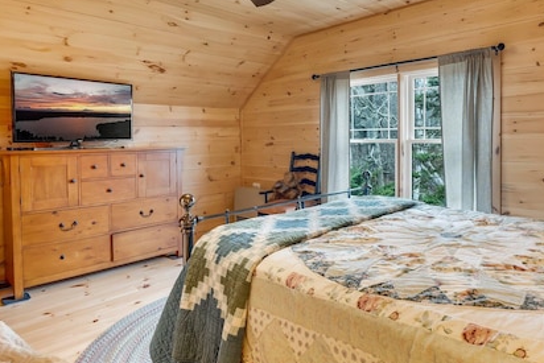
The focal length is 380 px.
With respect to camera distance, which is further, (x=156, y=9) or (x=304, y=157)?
(x=304, y=157)

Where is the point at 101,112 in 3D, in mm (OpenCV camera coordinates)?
(-1675, -697, 3866)

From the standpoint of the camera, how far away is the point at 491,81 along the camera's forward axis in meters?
2.92

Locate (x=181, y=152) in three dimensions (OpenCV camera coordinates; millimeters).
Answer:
(-965, -332, 4209)

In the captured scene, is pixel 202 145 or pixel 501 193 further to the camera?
pixel 202 145

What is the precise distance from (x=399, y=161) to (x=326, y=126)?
894 millimetres

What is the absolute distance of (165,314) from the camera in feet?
6.67

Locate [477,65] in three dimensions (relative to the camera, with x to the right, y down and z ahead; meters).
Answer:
(1.74, -0.98, 2.97)

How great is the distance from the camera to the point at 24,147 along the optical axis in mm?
3691

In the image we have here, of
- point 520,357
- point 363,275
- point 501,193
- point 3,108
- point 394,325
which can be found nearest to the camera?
point 520,357

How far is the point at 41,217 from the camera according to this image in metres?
3.37

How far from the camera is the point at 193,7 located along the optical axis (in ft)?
11.6

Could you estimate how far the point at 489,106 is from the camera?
2945 millimetres

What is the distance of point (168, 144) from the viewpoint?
15.7 ft

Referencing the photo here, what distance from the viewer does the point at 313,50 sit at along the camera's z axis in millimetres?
4323

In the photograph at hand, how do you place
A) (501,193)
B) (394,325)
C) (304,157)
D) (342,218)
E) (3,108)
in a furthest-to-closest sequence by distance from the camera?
(304,157) → (3,108) → (501,193) → (342,218) → (394,325)

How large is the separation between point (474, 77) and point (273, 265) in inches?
99.2

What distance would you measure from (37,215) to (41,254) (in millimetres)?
328

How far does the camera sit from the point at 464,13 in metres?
3.05

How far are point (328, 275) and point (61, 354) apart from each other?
1.90 metres

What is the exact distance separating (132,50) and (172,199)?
1.57 m

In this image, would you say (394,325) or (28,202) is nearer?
(394,325)

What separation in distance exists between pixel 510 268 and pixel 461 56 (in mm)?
2286
